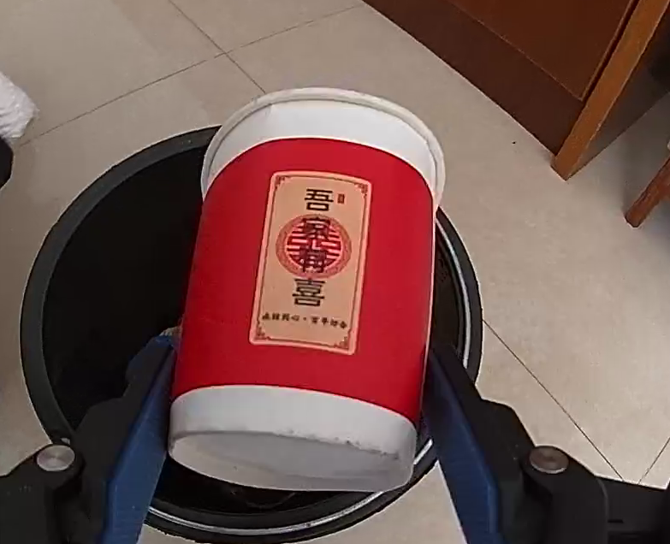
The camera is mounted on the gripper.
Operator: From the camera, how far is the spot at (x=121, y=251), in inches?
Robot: 12.7 in.
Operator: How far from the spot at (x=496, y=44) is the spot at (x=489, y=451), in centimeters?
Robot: 68.2 cm.
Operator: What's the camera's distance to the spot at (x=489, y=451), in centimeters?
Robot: 8.4 cm.
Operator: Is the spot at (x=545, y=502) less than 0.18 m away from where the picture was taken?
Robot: Yep.
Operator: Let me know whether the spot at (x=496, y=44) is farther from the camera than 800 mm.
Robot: Nope.
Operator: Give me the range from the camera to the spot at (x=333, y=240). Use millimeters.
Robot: 103 mm.
